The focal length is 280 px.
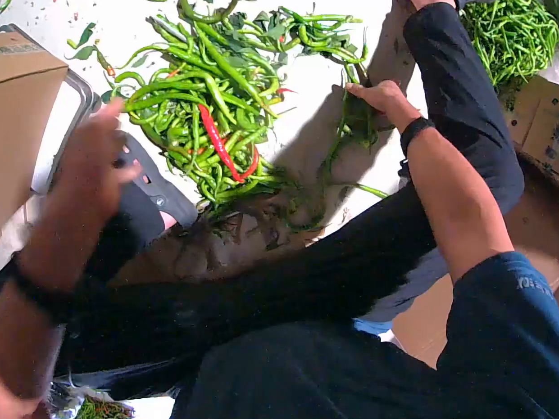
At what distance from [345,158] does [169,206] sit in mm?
408

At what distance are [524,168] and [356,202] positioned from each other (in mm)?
521

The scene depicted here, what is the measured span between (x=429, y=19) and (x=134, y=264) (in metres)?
0.743

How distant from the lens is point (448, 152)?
0.972 feet

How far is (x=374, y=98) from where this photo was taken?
45.5cm

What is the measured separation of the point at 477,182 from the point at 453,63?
242mm

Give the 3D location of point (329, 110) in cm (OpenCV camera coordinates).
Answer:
(11.0, -21.2, 56.2)

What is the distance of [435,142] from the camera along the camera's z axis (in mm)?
317

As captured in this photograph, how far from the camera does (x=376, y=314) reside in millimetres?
385

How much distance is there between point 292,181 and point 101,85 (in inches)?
19.41

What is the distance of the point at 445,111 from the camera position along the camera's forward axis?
37.6 centimetres

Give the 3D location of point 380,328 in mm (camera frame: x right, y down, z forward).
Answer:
(172, 203, 420)

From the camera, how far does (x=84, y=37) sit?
1.284 ft

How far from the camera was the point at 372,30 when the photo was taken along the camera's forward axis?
0.476 meters

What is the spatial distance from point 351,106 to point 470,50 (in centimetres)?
29.0

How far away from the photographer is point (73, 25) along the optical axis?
1.214ft

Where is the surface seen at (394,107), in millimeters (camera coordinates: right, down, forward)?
(186, -162, 398)

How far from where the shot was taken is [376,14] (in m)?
0.457
